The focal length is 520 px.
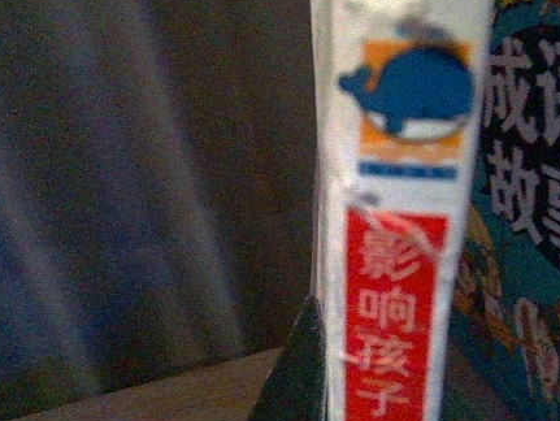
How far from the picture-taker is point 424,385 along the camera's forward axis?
0.198ft

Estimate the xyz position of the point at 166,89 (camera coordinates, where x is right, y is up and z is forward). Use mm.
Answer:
(-93, 100, 431)

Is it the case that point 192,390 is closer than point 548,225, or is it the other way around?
point 548,225

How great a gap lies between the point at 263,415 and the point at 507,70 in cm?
17.1

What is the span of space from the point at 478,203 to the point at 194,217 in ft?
0.92

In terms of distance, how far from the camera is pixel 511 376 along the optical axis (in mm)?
263

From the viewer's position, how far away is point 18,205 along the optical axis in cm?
44.5

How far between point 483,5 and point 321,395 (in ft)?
0.18

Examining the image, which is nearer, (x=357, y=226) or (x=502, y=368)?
(x=357, y=226)

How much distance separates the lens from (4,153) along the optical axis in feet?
1.41

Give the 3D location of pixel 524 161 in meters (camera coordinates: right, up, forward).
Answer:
(0.095, 0.019, 0.197)

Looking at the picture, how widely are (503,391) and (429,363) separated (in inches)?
10.05

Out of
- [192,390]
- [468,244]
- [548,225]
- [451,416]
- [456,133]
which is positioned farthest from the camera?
[192,390]

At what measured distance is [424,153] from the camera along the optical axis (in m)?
0.05

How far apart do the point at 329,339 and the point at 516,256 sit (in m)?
0.19

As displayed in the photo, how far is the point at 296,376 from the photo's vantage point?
77 millimetres

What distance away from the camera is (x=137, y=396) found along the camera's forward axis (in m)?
0.39

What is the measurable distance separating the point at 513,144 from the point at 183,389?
0.29 metres

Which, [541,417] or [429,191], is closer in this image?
[429,191]

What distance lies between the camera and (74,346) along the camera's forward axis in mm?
491

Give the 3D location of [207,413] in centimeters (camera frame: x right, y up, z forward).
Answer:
(-4.9, -13.7, 35.1)

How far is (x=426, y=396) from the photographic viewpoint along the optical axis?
61mm

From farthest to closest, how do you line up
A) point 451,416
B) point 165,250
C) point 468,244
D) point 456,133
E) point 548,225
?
point 165,250 → point 468,244 → point 548,225 → point 451,416 → point 456,133
